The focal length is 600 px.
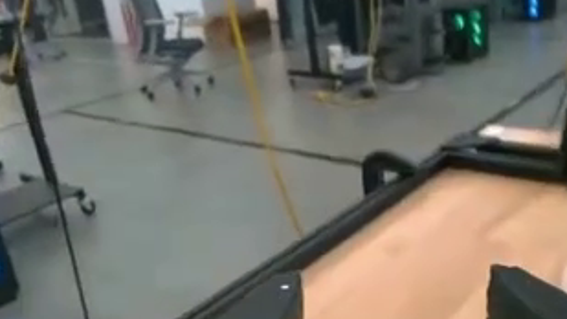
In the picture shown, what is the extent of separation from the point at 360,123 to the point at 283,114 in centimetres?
65.3

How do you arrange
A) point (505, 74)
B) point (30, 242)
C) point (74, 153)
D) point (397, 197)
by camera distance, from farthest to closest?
point (505, 74) > point (74, 153) > point (30, 242) > point (397, 197)

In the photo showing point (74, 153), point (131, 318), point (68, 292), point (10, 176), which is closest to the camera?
point (131, 318)

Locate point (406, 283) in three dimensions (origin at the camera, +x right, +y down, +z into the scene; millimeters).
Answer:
(111, 111, 523)

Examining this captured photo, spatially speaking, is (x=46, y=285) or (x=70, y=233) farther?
(x=70, y=233)

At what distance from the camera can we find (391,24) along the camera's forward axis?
4826 millimetres

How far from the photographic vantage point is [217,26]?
6.01 metres

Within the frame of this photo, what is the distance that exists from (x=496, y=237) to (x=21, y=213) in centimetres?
267.9

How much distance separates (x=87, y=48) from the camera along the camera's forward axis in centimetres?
598.1

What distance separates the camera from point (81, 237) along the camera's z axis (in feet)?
9.12

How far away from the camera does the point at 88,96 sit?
17.526 feet

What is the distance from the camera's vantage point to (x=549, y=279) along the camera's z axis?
492 millimetres

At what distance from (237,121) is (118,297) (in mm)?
2171

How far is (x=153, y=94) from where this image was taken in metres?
5.28

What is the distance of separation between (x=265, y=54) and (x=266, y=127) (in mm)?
2278

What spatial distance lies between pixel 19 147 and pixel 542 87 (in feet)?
11.33

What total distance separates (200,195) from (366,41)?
2396mm

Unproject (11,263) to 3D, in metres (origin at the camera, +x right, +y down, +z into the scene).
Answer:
(-1.046, 0.404, 2.380)

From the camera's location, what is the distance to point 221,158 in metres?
3.55

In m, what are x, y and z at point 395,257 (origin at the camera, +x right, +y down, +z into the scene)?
(0.109, 0.095, 0.567)

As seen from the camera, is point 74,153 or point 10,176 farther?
point 74,153

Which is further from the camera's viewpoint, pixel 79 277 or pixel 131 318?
pixel 79 277

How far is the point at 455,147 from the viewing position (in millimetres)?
773
